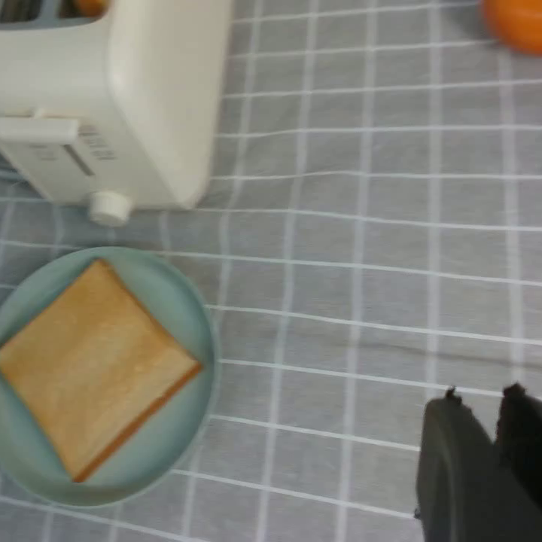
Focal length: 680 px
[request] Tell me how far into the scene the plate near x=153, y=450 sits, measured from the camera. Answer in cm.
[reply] 46.5 cm
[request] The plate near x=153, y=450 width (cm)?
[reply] 18.3 cm
